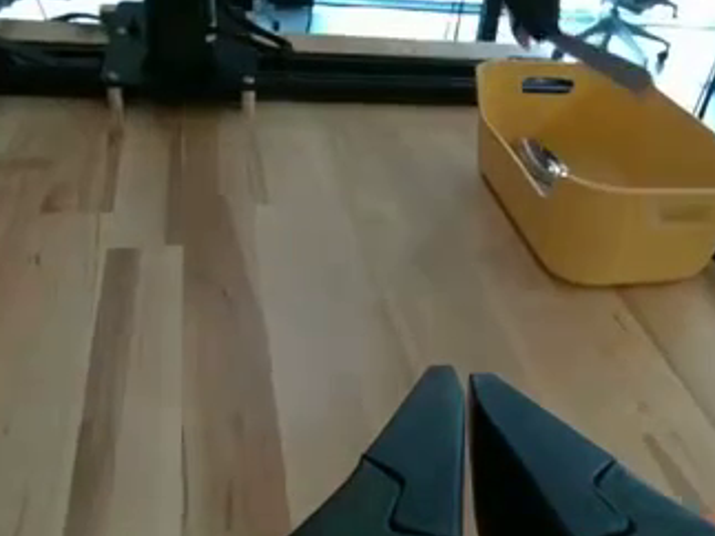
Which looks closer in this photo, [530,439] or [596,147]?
[530,439]

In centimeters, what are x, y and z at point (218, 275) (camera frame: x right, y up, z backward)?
(-8.1, -0.5, -43.0)

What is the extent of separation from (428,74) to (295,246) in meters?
0.313

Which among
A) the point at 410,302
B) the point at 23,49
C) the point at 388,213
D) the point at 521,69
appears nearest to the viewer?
the point at 410,302

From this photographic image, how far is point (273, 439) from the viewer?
0.334 metres

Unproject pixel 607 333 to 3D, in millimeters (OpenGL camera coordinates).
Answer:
(150, -39, -419)

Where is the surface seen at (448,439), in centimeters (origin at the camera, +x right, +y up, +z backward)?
(1.0, -1.9, -7.8)

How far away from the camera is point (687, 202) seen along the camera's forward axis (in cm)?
41.0

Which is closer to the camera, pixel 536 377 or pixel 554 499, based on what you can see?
pixel 554 499

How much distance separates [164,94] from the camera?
0.616m

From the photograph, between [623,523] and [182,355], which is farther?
[182,355]

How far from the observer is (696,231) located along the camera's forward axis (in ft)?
1.410

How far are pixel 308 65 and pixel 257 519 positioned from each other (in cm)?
48.7

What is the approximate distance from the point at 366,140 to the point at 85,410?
338mm

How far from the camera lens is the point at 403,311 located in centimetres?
41.8

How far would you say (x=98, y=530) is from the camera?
0.290 metres

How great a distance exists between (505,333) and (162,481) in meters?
0.204

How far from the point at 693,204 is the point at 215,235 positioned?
295mm

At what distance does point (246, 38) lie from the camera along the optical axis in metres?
0.664

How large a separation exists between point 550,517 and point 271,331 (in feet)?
1.110

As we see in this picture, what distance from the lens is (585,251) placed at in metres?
0.433

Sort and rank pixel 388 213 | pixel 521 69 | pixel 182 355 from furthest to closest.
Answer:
pixel 521 69
pixel 388 213
pixel 182 355

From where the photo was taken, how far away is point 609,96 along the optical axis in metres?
0.572
